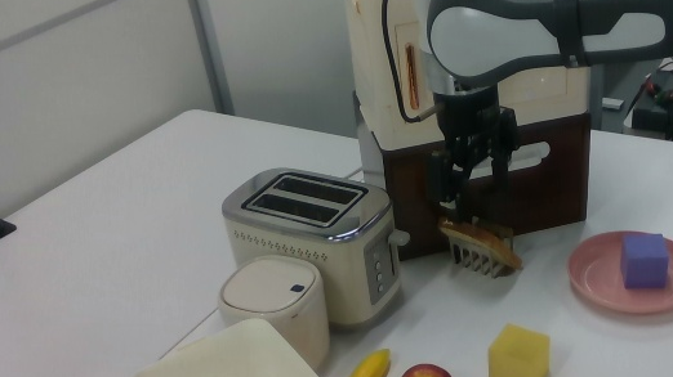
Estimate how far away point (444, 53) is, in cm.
71.9
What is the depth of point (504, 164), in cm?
97.9
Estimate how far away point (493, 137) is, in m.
0.929
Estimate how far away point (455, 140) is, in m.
0.897
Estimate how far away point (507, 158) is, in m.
0.976
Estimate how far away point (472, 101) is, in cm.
86.5
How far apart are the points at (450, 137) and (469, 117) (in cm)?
3.6
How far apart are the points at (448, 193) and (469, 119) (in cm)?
9.1
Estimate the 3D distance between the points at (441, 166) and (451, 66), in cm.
18.1
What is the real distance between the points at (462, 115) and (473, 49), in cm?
18.0
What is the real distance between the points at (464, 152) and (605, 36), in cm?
29.3
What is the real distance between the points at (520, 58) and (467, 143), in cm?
22.7
